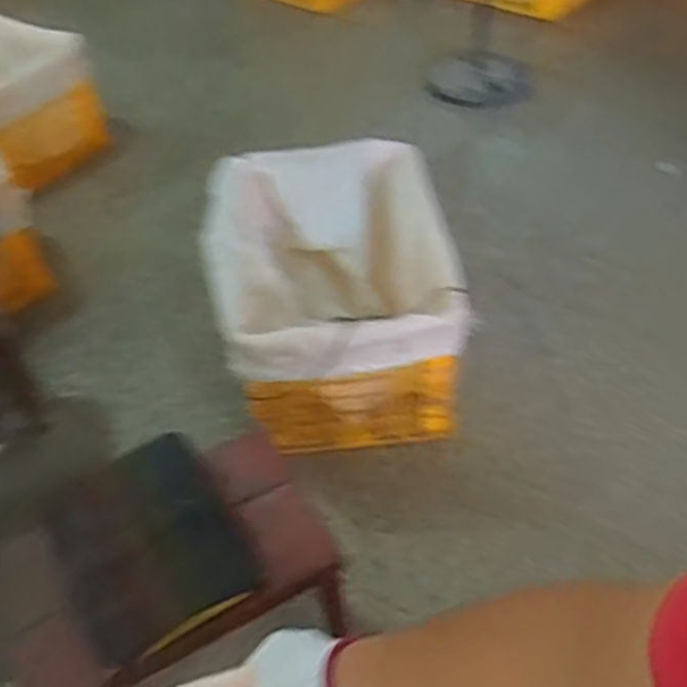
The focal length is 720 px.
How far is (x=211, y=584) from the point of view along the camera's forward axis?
1121 mm

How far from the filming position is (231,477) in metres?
1.207

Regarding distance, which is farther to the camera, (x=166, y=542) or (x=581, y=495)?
(x=581, y=495)

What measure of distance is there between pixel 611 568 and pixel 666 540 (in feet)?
0.490

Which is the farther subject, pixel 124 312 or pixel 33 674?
pixel 124 312

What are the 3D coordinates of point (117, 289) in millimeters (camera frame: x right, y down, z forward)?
(-712, -171, 2254)

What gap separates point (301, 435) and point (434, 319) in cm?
45.4

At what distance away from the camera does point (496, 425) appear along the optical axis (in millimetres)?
1746

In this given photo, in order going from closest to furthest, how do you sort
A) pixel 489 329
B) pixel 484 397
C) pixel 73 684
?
pixel 73 684 < pixel 484 397 < pixel 489 329

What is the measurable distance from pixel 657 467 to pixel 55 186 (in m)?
1.965

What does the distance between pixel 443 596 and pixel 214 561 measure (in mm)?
575

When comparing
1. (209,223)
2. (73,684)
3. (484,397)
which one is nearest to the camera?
(73,684)

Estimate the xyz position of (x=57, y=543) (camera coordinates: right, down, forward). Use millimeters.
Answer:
(-458, 318, 1174)

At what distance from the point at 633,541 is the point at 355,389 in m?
0.707

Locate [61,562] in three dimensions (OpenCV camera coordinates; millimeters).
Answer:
(-448, 346, 1166)

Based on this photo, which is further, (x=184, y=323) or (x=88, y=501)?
(x=184, y=323)

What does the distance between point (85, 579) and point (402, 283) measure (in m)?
0.927

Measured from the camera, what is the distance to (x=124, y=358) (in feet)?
6.562

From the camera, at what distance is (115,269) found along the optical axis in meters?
2.327

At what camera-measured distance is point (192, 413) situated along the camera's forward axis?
1.898 m

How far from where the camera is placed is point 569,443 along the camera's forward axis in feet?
5.723

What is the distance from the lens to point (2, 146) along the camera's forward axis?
8.560 feet

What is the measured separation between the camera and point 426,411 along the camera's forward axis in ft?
5.629
